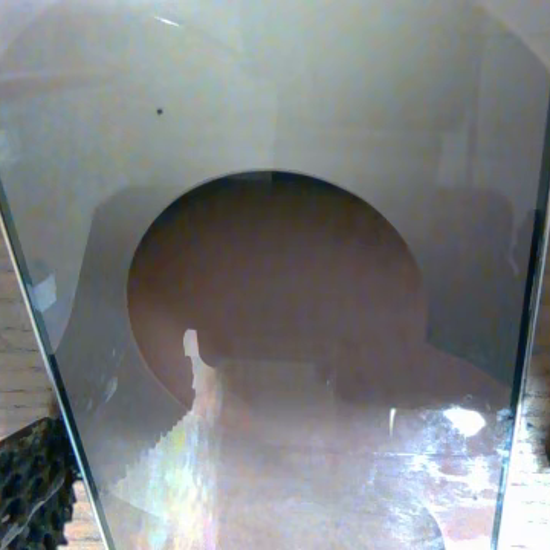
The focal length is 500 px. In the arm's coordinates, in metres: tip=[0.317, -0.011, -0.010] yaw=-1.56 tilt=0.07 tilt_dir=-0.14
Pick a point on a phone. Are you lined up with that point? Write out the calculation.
Phone: at (295, 153)
Going straight down, the gripper lands at: (324, 450)
Offset right in the image ≈ -0.004 m
Offset up in the image ≈ 0.056 m
Image right, in the arm's axes = (cos(yaw), sin(yaw)) = (cos(-1.56), sin(-1.56)) = (0.011, -1.000)
Image up, in the arm's axes = (-sin(yaw), cos(yaw)) = (1.000, 0.011)
Move = offset right * image right + offset up * image up = -0.004 * (0.011, -1.000) + 0.056 * (1.000, 0.011) = (0.056, 0.005) m
Goal = tip + move = (0.317, -0.011) + (0.056, 0.005) = (0.373, -0.006) m
Length of the move = sqrt(0.056^2 + 0.005^2) = 0.056 m
Lined up (within 0.02 m)? 0.056 >= 0.02, so no
